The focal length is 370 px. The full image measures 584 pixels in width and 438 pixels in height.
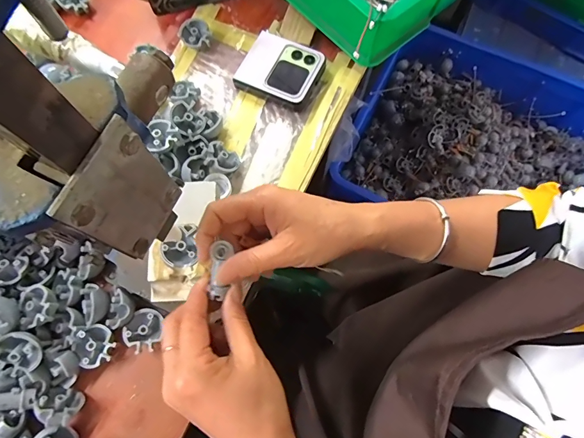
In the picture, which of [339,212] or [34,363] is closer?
[339,212]

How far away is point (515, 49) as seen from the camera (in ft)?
3.543

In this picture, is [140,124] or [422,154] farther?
[422,154]

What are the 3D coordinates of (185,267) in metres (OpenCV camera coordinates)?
(-0.095, 0.044, 0.329)

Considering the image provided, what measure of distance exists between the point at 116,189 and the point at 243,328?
0.440 ft

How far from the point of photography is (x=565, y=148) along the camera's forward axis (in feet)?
3.111

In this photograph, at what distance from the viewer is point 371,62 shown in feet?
1.443

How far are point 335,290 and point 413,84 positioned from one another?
696 mm

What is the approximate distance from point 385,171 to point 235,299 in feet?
2.230

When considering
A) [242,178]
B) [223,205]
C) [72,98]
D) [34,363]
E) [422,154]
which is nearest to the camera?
[72,98]

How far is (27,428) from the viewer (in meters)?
0.330

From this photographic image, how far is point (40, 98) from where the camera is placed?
0.424 feet

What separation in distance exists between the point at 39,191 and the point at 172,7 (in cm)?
43.6

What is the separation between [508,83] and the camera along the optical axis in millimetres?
959

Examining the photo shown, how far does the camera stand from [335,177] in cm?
81.1

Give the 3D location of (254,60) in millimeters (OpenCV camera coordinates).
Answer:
(-45, -190, 443)

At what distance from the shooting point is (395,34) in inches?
17.25

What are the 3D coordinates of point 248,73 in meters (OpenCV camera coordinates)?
(-0.051, -0.170, 0.435)

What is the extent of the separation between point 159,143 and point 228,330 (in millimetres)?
215

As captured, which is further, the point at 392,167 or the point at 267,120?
the point at 392,167

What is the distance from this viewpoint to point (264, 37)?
457 millimetres

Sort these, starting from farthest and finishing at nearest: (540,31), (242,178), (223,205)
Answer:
1. (540,31)
2. (242,178)
3. (223,205)

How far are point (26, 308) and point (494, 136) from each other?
3.037 ft
